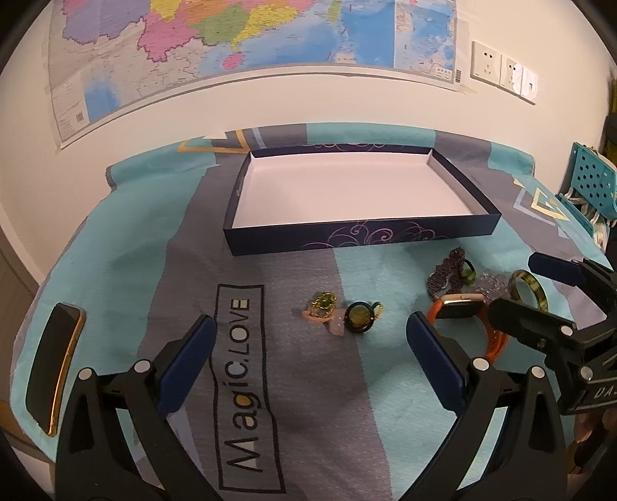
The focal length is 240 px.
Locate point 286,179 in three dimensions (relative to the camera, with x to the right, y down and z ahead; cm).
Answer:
(-3.2, -9.2, 30.7)

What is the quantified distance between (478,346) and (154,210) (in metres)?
0.40

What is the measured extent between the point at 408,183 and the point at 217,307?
11.03 inches

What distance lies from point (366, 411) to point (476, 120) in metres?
0.56

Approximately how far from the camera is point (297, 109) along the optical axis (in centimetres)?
36.2

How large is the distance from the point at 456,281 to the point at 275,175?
260mm

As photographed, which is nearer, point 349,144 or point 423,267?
point 423,267

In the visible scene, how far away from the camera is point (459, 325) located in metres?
0.15

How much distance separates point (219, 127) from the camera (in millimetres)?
367

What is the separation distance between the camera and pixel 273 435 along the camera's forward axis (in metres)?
0.11

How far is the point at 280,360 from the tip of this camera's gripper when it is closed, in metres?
0.05

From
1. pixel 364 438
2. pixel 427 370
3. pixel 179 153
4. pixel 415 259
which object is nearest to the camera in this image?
pixel 427 370

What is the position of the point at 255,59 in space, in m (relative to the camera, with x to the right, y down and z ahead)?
(-0.091, -0.313, 0.292)

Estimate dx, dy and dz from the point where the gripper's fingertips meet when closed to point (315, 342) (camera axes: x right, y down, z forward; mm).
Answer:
(4, 29, 23)

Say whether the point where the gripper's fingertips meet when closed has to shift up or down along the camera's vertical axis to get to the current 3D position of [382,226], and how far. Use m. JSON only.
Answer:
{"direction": "up", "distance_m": 0.055}

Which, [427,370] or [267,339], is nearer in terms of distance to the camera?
[427,370]

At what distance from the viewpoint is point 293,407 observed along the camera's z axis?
0.12 metres

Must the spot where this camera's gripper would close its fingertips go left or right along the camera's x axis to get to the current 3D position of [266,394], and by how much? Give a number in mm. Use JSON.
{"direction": "left", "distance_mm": 27}

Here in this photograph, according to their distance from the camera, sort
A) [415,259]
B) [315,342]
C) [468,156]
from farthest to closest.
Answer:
[468,156]
[415,259]
[315,342]

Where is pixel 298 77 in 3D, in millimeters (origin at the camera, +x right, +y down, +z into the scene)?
(-20, -288, 322)

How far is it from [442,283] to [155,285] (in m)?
0.26

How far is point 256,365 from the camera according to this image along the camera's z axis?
140mm

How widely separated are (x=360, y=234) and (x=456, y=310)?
105 mm

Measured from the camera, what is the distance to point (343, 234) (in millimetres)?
205

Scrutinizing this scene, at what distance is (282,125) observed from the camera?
372 mm

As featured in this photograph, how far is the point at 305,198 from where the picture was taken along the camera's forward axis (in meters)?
0.27

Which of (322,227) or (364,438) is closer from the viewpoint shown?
(364,438)
